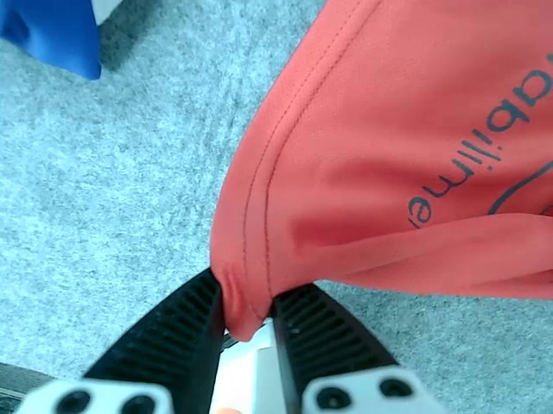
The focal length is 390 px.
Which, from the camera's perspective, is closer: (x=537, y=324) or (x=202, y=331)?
(x=202, y=331)

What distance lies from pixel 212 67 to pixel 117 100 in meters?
0.04

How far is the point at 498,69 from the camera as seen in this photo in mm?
142

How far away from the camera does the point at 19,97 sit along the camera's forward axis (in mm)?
170

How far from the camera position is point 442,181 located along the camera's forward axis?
0.497 ft

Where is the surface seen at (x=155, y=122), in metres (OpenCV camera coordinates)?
(-0.049, -0.035, 0.175)

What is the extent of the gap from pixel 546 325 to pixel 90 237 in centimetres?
25.2

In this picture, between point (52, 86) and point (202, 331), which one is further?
point (52, 86)

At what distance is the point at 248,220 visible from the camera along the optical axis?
0.417 ft

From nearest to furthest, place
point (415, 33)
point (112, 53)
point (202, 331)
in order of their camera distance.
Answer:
point (202, 331), point (415, 33), point (112, 53)

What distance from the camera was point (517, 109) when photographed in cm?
14.8

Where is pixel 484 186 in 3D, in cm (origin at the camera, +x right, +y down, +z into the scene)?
(8.6, -0.6, 15.5)

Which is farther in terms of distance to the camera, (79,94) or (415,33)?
(79,94)

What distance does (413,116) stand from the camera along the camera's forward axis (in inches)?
5.62

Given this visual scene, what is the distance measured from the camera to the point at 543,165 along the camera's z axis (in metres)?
0.15

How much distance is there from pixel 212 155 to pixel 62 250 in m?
0.09

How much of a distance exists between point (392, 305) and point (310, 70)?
139 mm

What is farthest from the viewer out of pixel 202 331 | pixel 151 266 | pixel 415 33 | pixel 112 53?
pixel 151 266

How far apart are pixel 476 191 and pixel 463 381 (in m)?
0.14

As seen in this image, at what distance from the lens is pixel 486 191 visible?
0.511 feet

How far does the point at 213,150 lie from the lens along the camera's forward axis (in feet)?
0.59

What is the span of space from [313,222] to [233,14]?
0.09 m

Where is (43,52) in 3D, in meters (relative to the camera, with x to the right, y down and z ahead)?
(-0.075, -0.051, 0.133)
